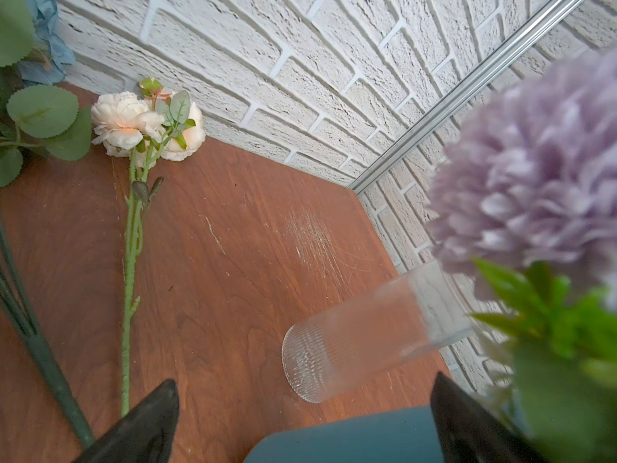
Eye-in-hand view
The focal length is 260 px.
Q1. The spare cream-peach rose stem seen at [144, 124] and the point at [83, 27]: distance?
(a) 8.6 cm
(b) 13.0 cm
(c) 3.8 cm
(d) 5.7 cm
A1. (b)

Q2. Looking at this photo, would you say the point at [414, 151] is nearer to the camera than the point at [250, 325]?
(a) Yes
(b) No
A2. (b)

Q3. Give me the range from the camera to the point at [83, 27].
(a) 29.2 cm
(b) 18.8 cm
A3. (a)

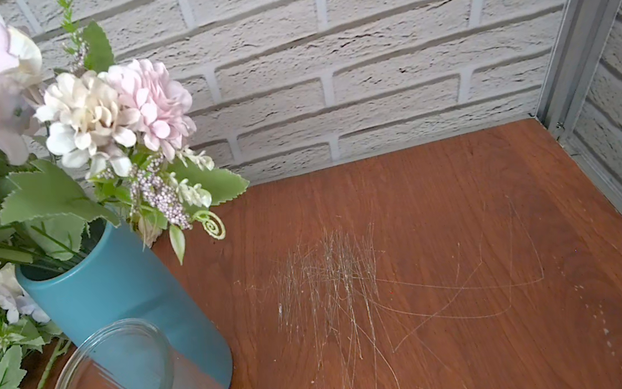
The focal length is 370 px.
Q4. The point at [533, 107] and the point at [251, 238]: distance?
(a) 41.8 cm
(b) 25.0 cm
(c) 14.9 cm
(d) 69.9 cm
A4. (a)

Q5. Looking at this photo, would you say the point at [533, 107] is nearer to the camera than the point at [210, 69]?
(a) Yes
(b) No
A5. (b)

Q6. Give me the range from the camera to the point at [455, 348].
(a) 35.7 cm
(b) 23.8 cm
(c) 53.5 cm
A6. (a)

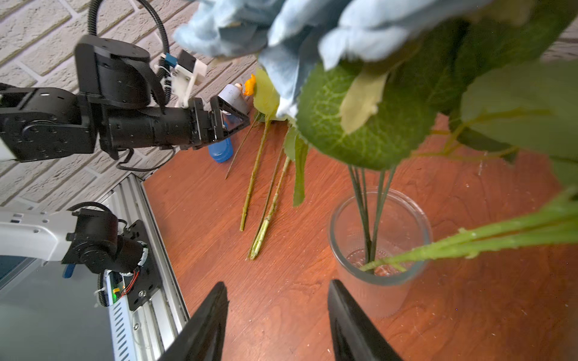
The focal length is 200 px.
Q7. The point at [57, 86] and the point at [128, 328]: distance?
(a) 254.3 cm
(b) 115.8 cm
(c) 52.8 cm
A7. (c)

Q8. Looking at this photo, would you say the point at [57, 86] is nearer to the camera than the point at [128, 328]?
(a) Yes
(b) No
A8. (b)

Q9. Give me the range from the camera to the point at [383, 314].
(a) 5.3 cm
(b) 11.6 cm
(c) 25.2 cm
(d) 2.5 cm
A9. (c)

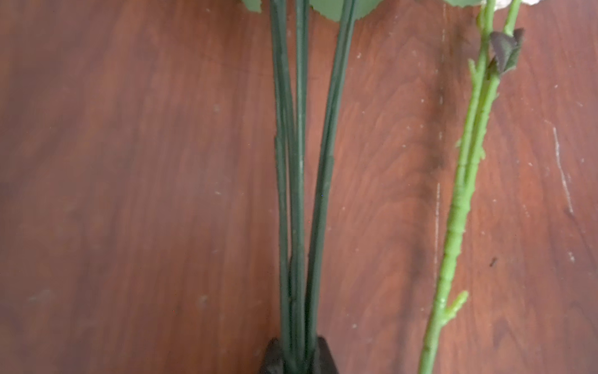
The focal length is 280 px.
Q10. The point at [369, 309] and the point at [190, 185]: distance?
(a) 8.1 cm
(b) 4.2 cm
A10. (a)

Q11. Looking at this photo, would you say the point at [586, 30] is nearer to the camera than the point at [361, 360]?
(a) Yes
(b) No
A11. (b)

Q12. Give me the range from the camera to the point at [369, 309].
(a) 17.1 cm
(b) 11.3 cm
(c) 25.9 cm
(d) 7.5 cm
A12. (b)

